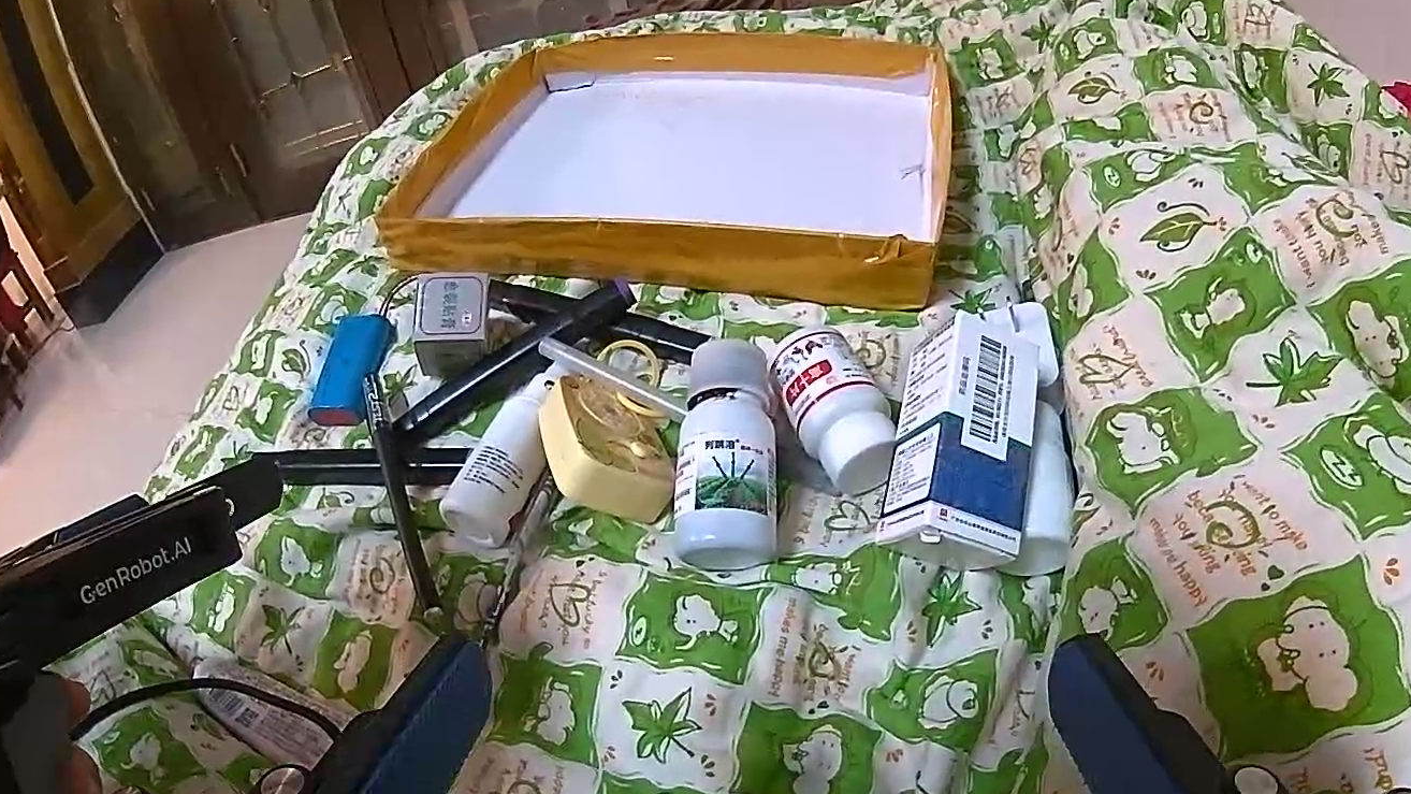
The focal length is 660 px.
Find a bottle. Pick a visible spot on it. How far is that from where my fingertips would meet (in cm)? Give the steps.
Where the fingertips would meet: at (771, 636), depth: about 12.9 cm
Bottle: at (727, 448), depth: about 21.8 cm
Ahead = object depth - fingertip depth = 21.8 - 12.9 = 8.9 cm
Right of the fingertips: about -1.4 cm
Down from the fingertips: about -3.9 cm
Straight-line distance = sqrt(ahead^2 + right^2 + down^2) = sqrt(8.9^2 + (-1.4)^2 + (-3.9)^2) = 9.8 cm
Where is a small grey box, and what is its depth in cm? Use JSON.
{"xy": [447, 302], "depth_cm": 26.3}
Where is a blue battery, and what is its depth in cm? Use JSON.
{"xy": [358, 351], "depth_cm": 30.3}
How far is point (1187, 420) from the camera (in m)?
0.15
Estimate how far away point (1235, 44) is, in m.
0.25
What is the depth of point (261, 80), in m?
1.20
